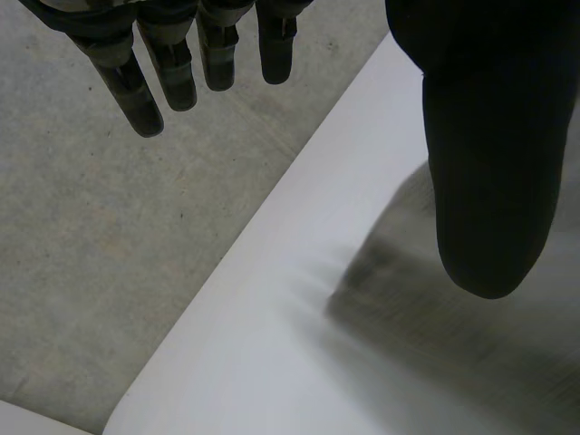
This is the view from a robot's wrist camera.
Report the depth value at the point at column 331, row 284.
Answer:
33.5 centimetres from the camera.
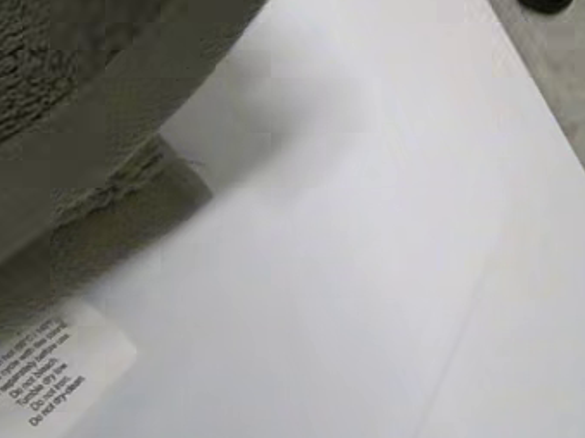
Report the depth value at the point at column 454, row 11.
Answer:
47.2 centimetres from the camera.
